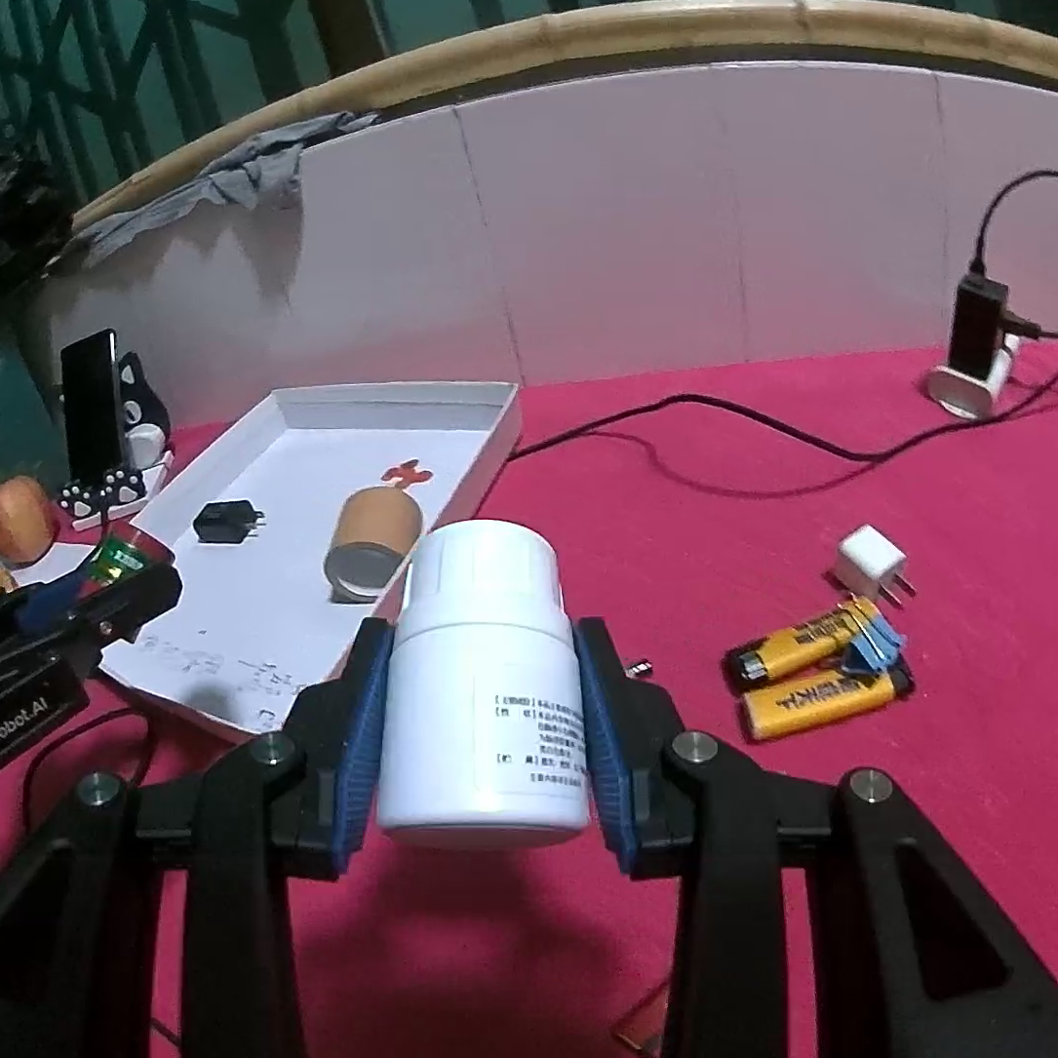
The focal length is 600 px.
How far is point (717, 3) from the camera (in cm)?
33.3
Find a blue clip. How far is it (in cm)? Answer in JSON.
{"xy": [874, 647], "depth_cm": 20.9}
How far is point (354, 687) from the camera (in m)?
0.093
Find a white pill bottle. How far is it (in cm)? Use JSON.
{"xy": [484, 686], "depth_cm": 9.0}
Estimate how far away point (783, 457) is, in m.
0.358
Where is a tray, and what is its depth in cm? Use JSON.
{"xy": [489, 443], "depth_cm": 38.4}
